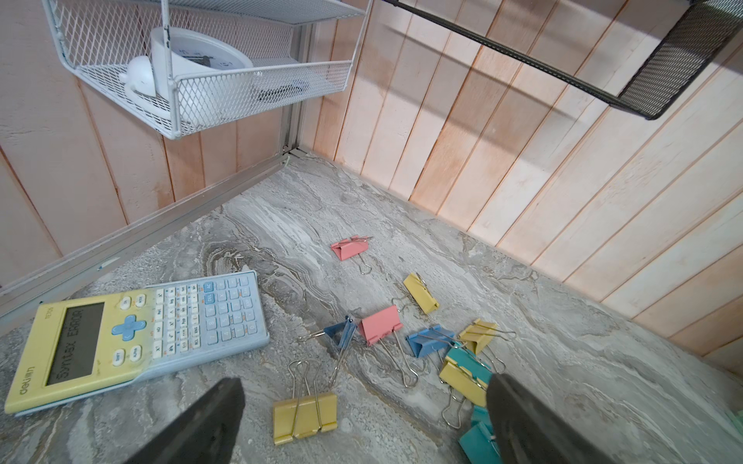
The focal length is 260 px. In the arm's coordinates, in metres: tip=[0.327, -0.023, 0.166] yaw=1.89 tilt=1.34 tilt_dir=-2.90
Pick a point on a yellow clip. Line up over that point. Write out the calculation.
Yellow clip: at (303, 415)
Where the gripper would land: below the picture
Error right in the picture ≈ -0.006 m
Error up in the picture ≈ 0.030 m
Picture right, in the arm's axes = (cos(yaw), sin(yaw)) = (cos(1.89), sin(1.89)) = (-0.314, 0.949)
Picture up, in the arm's axes = (-sin(yaw), cos(yaw)) = (-0.949, -0.314)
Move = error right · picture right + error up · picture up = -0.006 · (-0.314, 0.949) + 0.030 · (-0.949, -0.314) = (-0.027, -0.015) m
New position = tip + move = (0.327, -0.023) + (-0.027, -0.015) = (0.300, -0.038) m
Length of the move = √((-0.027)² + (-0.015)²) = 0.031 m
Lined up before moving (within 0.02 m)? 0.031 ≥ 0.02, so no
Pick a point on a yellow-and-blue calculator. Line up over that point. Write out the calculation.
Yellow-and-blue calculator: at (141, 333)
Where the gripper would land: below the picture
Error right in the picture ≈ -0.145 m
Error up in the picture ≈ 0.072 m
Picture right, in the arm's axes = (cos(yaw), sin(yaw)) = (cos(1.89), sin(1.89)) = (-0.314, 0.949)
Picture up, in the arm's axes = (-sin(yaw), cos(yaw)) = (-0.949, -0.314)
Move = error right · picture right + error up · picture up = -0.145 · (-0.314, 0.949) + 0.072 · (-0.949, -0.314) = (-0.023, -0.160) m
New position = tip + move = (0.327, -0.023) + (-0.023, -0.160) = (0.304, -0.183) m
Length of the move = √((-0.023)² + (-0.160)²) = 0.162 m
Lined up before moving (within 0.02 m)? 0.162 ≥ 0.02, so no
